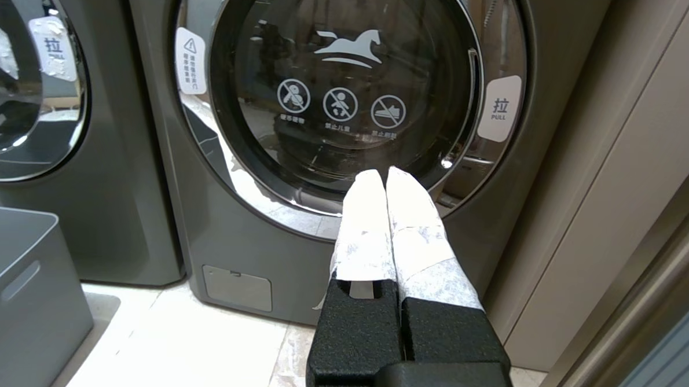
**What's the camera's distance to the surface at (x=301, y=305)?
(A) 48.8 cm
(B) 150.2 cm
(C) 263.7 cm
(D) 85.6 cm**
(D) 85.6 cm

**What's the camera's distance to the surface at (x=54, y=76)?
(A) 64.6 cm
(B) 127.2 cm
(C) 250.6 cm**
(A) 64.6 cm

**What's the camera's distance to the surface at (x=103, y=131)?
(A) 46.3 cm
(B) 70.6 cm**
(B) 70.6 cm

